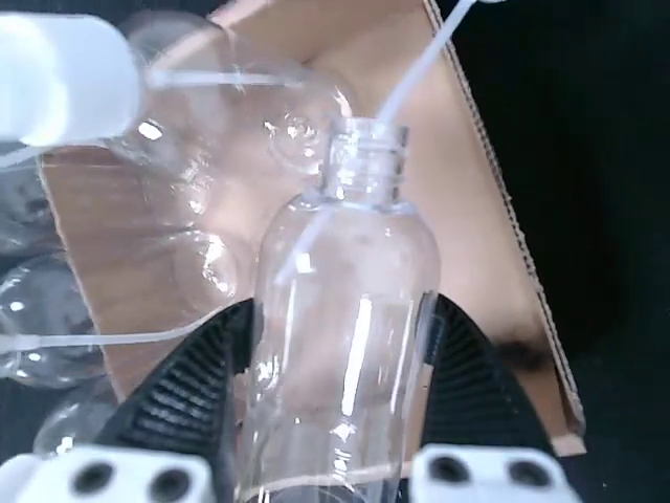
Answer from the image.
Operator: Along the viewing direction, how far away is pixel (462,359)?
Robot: 10.5 centimetres.
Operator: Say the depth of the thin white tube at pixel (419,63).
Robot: 17.2 centimetres.
